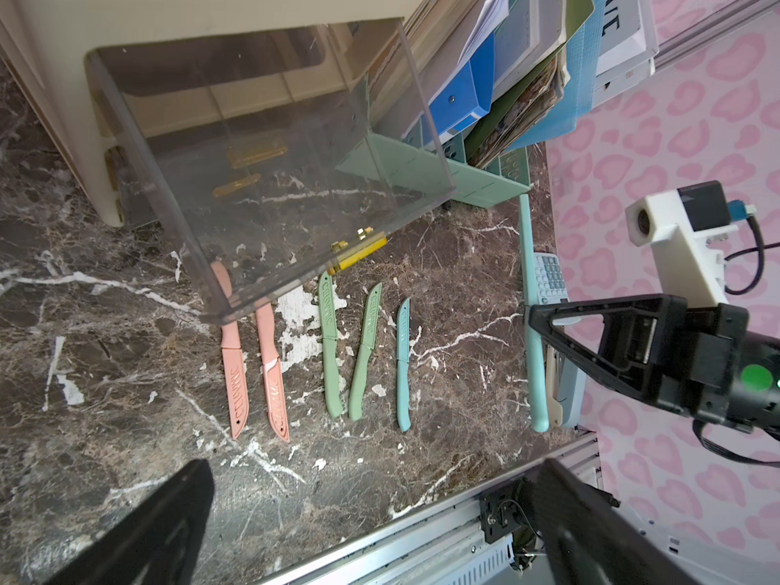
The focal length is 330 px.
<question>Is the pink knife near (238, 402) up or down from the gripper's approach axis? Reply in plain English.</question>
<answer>To aim directly at the pink knife near (238, 402), the end effector must shift, in its own frame, down.</answer>
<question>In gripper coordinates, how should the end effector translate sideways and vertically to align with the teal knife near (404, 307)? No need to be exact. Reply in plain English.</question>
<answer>To center the teal knife near (404, 307) on the tool axis, the gripper moves 5 cm right and 15 cm down.</answer>
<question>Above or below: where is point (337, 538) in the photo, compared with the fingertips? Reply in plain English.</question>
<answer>In the photo, point (337, 538) is below the fingertips.</answer>
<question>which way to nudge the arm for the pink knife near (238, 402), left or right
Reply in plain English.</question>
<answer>Aligning the TCP with the pink knife near (238, 402) requires a shift to the left.</answer>
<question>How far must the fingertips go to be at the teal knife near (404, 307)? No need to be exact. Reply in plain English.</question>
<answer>The gap from the gripper tips to the teal knife near (404, 307) is around 39 cm.</answer>
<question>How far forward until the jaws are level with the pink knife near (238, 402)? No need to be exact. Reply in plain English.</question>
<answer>The pink knife near (238, 402) lies ahead of the gripper tips, along the gripper axis, by 19 cm.</answer>
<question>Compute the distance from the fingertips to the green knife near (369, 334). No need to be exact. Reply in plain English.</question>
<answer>The distance from the fingertips to the green knife near (369, 334) is 34 cm.</answer>
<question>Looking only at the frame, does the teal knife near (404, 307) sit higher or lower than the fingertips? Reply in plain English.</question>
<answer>In the frame, the teal knife near (404, 307) appears higher than the fingertips.</answer>
